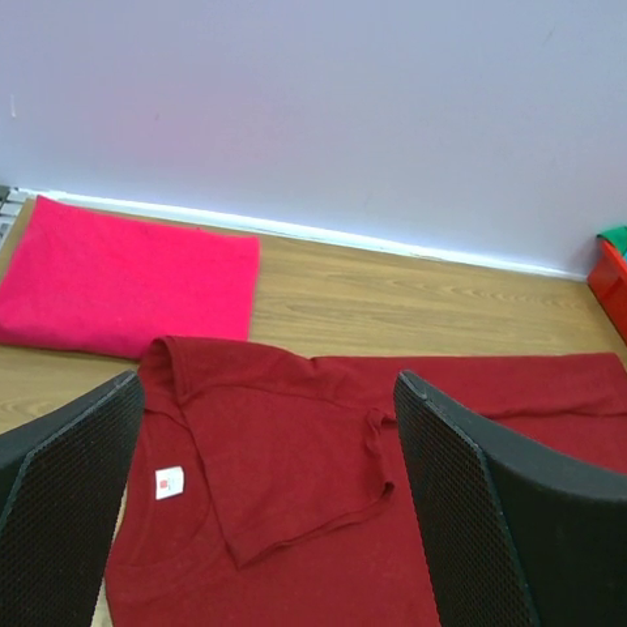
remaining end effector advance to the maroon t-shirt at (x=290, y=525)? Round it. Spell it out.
seven centimetres
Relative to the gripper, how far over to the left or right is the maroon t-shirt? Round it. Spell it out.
one centimetre to the right
